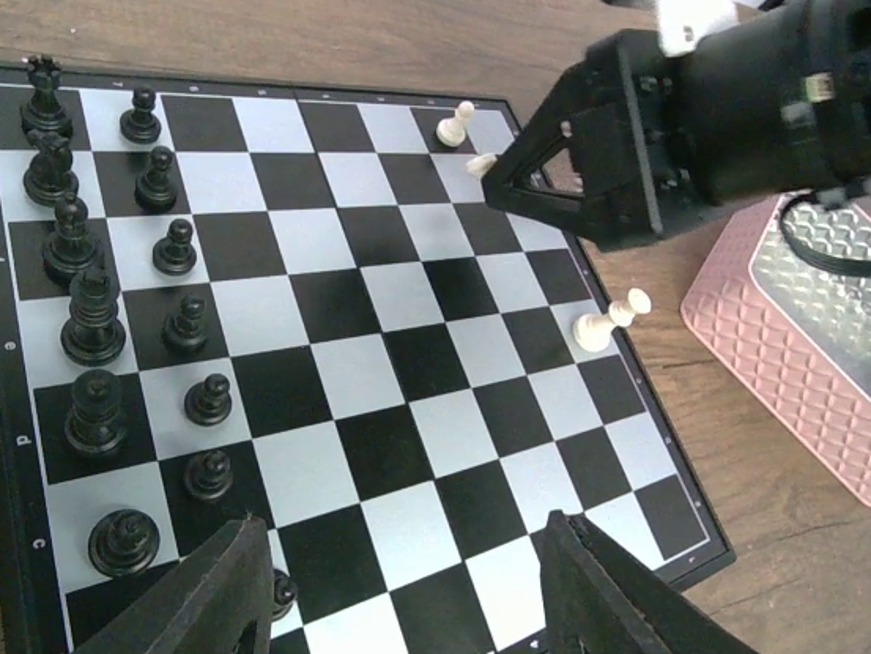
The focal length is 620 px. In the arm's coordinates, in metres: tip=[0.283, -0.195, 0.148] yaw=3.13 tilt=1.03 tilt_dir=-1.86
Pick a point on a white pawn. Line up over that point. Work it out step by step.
White pawn: pixel (593, 328)
Spot straight below the gripper: (246, 623)
Error right in the picture ≈ 0.148 m
Error up in the picture ≈ 0.134 m
Picture right, in the arm's axes = (cos(yaw), sin(yaw)) = (cos(3.13), sin(3.13)) = (-1.000, 0.012)
Picture up, in the arm's axes = (-sin(yaw), cos(yaw)) = (-0.012, -1.000)
Move = error right × picture right + error up × picture up = 0.148 × (-1.000, 0.012) + 0.134 × (-0.012, -1.000) = (-0.150, -0.132) m
Target = tip + move = (0.283, -0.195) + (-0.150, -0.132) = (0.133, -0.327) m
Distance to move = √((-0.150)² + (-0.132)²) = 0.200 m
Lined up already (within 0.02 m)? 0.200 ≥ 0.02, so no
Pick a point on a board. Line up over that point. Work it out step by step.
Board: pixel (424, 410)
Spot straight below the gripper: (246, 623)
Error right in the picture ≈ 0.062 m
Error up in the picture ≈ 0.081 m
Picture right, in the arm's axes = (cos(yaw), sin(yaw)) = (cos(3.13), sin(3.13)) = (-1.000, 0.012)
Picture up, in the arm's axes = (-sin(yaw), cos(yaw)) = (-0.012, -1.000)
Move = error right × picture right + error up × picture up = 0.062 × (-1.000, 0.012) + 0.081 × (-0.012, -1.000) = (-0.063, -0.080) m
Target = tip + move = (0.283, -0.195) + (-0.063, -0.080) = (0.220, -0.275) m
Distance to move = √((-0.063)² + (-0.080)²) = 0.102 m
Lined up already (within 0.02 m)? 0.102 ≥ 0.02, so no
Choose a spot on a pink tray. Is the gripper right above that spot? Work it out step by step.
Pink tray: pixel (750, 308)
Spot straight below the gripper: (246, 623)
Error right in the picture ≈ 0.254 m
Error up in the picture ≈ 0.166 m
Picture right, in the arm's axes = (cos(yaw), sin(yaw)) = (cos(3.13), sin(3.13)) = (-1.000, 0.012)
Picture up, in the arm's axes = (-sin(yaw), cos(yaw)) = (-0.012, -1.000)
Move = error right × picture right + error up × picture up = 0.254 × (-1.000, 0.012) + 0.166 × (-0.012, -1.000) = (-0.256, -0.163) m
Target = tip + move = (0.283, -0.195) + (-0.256, -0.163) = (0.027, -0.358) m
Distance to move = √((-0.256)² + (-0.163)²) = 0.303 m
Lined up (within 0.02 m)? 0.303 ≥ 0.02, so no
